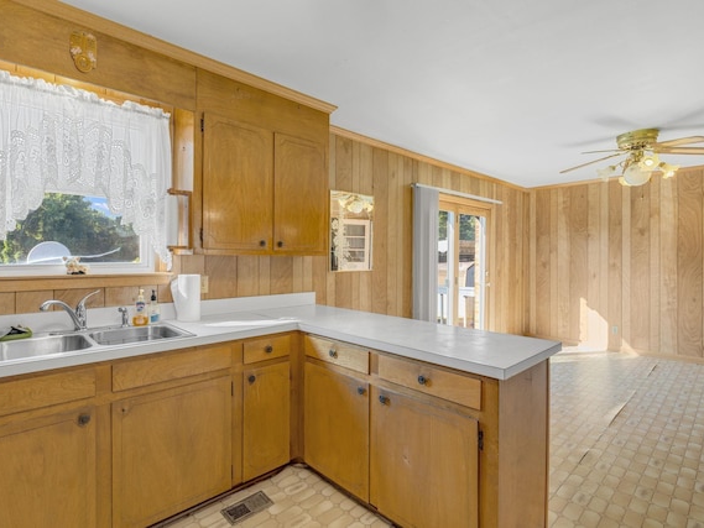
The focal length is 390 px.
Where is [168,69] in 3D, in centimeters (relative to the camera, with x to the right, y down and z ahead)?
(-97, -103, 201)

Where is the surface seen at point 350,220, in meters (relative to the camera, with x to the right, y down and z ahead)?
(-0.01, -0.37, 3.34)

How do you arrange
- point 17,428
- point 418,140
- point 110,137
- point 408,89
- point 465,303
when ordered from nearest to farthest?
point 17,428
point 110,137
point 408,89
point 418,140
point 465,303

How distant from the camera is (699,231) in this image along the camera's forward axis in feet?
15.3

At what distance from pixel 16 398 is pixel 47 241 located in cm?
94

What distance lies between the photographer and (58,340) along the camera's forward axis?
1.79m

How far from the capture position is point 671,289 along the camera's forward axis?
4.86 metres

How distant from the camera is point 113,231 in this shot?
7.19 feet

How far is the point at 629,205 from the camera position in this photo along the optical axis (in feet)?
16.8

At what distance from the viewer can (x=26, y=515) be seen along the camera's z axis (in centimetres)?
138

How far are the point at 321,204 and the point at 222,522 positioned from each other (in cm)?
191

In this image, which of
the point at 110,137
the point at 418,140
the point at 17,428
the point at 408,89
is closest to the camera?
the point at 17,428

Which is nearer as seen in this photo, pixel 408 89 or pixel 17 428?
pixel 17 428

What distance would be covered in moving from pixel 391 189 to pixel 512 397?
8.66 ft

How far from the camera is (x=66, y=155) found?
1784 millimetres

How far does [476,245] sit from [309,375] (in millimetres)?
3675

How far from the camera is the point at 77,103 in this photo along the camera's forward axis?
1824mm

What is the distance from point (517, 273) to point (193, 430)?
5261 millimetres

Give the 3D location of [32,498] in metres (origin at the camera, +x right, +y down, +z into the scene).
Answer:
(-1.19, 0.87, 1.40)

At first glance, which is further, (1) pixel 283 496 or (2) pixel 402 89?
(2) pixel 402 89

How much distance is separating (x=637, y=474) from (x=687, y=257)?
362 cm

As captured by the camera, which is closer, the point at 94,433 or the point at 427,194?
the point at 94,433

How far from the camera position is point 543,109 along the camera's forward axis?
113 inches
